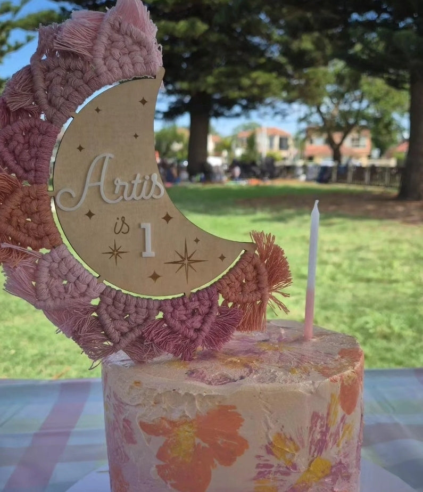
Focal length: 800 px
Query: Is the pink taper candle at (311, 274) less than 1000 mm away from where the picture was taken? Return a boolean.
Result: True
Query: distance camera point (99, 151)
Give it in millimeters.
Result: 440 mm, roughly.
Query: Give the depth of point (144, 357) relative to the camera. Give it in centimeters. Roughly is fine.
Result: Point (144, 357) sits about 45 cm away.
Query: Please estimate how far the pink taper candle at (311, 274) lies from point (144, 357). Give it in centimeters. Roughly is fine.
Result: Approximately 11 cm.
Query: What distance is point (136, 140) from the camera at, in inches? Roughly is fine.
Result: The camera is 18 in from point (136, 140).
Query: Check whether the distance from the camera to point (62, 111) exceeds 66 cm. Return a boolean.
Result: False
